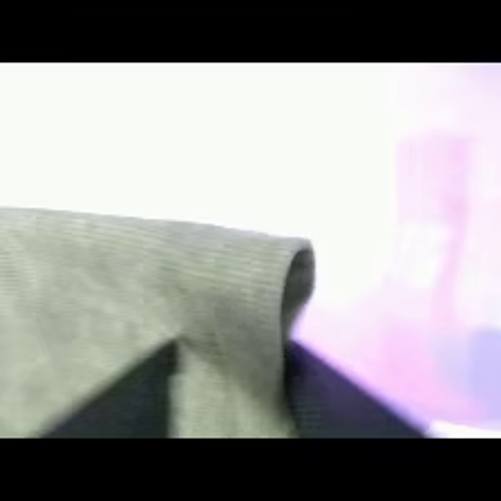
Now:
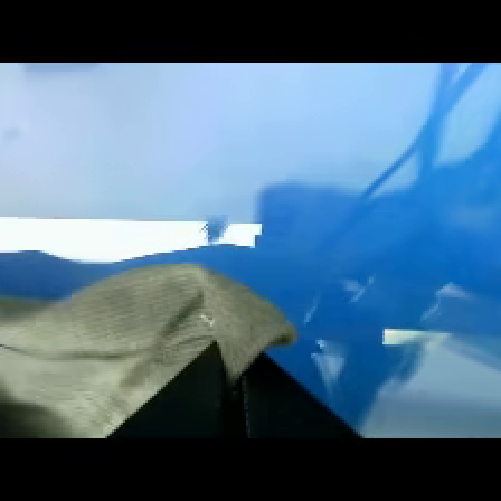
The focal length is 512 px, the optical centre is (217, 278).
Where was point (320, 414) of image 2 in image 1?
on the gripper
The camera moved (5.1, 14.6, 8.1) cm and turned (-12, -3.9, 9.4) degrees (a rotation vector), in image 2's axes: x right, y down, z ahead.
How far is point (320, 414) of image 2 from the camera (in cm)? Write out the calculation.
Match in image 1: it moves with the camera, so can't triangulate
Depth ≈ 11.2 cm
